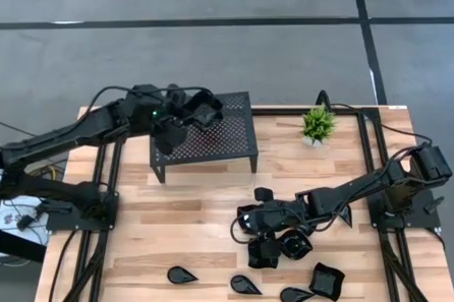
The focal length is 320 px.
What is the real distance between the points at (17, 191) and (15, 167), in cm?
8.2
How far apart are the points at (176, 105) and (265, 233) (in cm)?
37.8
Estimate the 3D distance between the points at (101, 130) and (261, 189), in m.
0.435
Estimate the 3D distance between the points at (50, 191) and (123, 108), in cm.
29.6
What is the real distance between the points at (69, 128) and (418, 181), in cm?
73.0
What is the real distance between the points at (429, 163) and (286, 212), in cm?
31.3
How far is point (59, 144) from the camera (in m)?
0.668
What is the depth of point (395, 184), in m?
0.673
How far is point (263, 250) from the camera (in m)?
0.835
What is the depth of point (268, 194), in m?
0.903
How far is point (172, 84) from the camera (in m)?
0.779
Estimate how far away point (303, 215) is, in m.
0.765
